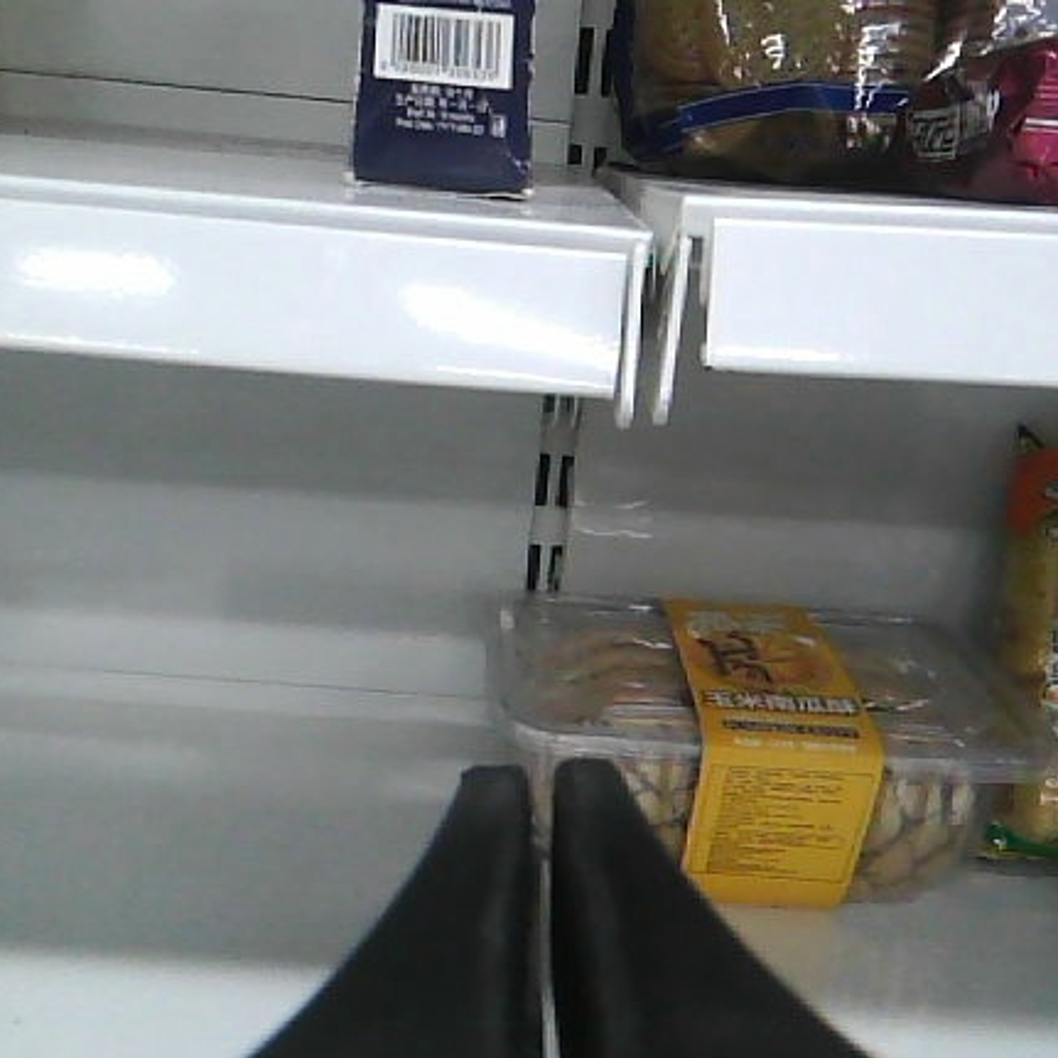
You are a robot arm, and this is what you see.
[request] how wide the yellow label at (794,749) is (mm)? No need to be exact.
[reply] 74
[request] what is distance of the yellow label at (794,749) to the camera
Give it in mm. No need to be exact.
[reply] 486
